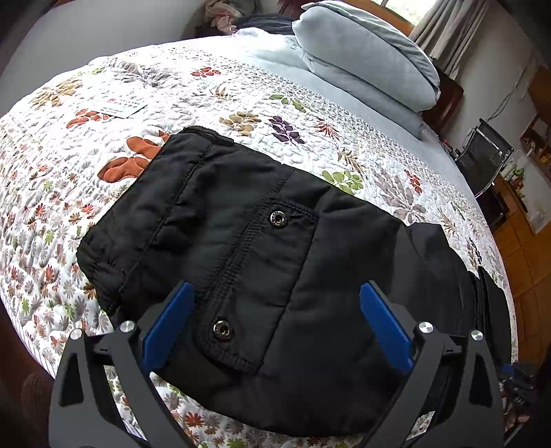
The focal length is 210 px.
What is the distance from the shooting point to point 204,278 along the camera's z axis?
0.119 m

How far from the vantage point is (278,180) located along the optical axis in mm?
166

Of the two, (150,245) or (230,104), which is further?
(230,104)

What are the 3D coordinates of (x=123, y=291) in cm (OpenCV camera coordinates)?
(-8.0, 3.4, 8.5)

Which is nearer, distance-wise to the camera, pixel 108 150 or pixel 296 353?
pixel 296 353

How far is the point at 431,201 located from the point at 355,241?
47.2cm

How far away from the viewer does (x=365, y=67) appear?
2.069 feet

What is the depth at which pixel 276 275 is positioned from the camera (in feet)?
0.431

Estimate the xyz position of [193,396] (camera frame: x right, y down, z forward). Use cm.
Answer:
(-4.8, 9.7, 8.5)

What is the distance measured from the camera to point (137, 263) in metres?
0.098

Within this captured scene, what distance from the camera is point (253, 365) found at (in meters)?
0.101

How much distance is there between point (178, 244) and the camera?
0.119m

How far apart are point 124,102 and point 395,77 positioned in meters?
0.953

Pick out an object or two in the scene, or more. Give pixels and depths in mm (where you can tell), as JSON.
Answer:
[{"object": "black chair", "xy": [482, 155]}, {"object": "white card", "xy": [121, 109], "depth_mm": 210}, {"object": "quilted bed", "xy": [103, 145], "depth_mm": 165}, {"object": "snap-buttoned pocket", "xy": [262, 276], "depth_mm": 129}]

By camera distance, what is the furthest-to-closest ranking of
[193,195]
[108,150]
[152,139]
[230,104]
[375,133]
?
[375,133]
[230,104]
[152,139]
[108,150]
[193,195]

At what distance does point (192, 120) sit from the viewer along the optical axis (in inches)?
10.27

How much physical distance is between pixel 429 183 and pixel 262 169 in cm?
62.7

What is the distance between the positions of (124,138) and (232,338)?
0.769ft
